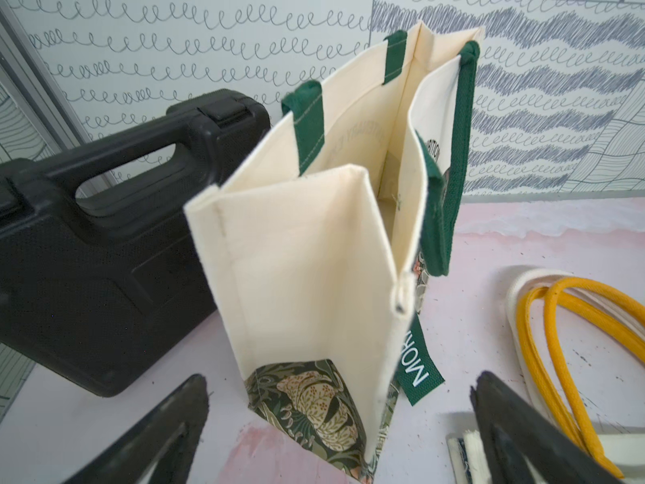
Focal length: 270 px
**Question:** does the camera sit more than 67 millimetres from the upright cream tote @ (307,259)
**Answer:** yes

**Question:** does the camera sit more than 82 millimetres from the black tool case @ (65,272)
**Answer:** yes

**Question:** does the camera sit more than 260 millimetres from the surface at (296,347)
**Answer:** no

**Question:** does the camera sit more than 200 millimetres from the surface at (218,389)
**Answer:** yes

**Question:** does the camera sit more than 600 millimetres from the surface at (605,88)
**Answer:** no

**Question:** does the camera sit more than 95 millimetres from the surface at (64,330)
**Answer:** yes

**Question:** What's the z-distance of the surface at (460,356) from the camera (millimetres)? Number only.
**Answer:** 292

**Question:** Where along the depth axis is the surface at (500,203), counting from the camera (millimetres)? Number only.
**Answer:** 457

